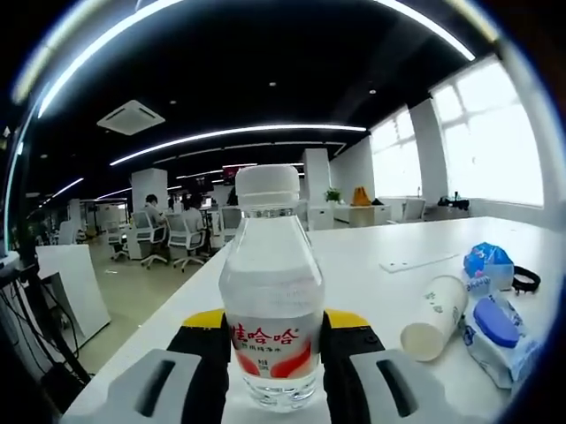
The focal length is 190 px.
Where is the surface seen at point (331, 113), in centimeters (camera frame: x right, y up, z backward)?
(115.1, 249.0, -354.0)

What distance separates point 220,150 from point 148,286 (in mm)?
4765

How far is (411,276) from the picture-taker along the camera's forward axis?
31.1 centimetres

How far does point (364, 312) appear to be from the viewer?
23.2 centimetres

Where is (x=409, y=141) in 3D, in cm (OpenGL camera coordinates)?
(264.7, 169.4, -285.1)

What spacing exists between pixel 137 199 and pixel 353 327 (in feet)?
21.77

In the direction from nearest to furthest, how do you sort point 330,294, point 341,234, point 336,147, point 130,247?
point 330,294 → point 341,234 → point 130,247 → point 336,147

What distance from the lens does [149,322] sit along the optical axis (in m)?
0.21

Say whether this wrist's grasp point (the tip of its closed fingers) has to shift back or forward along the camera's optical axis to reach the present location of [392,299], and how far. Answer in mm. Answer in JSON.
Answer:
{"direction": "forward", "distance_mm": 123}

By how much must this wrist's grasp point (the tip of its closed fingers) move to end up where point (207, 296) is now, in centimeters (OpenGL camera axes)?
(-13.3, -8.4, -19.4)

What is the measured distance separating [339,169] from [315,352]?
23.848 feet

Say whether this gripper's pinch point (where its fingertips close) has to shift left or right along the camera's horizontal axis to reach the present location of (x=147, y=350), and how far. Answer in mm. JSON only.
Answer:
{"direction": "left", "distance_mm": 165}

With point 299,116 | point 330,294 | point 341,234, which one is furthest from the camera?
point 299,116

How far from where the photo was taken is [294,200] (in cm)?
8.6

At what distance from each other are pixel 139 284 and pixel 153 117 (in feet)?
10.03

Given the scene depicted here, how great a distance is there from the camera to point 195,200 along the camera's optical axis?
2963 mm

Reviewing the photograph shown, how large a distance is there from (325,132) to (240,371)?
561.6 centimetres

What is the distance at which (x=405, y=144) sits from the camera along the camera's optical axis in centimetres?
302.5

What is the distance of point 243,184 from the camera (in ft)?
0.27

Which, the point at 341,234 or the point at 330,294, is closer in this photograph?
the point at 330,294

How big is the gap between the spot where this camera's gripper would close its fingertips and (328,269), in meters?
0.32

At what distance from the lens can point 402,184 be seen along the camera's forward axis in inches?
131.89

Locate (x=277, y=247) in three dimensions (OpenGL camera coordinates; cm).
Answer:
(-0.1, -1.0, -8.2)

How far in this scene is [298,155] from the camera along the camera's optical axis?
242.66 inches

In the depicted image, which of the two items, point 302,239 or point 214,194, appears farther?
point 214,194

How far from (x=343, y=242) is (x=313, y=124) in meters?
4.08

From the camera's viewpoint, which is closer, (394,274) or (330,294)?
(330,294)
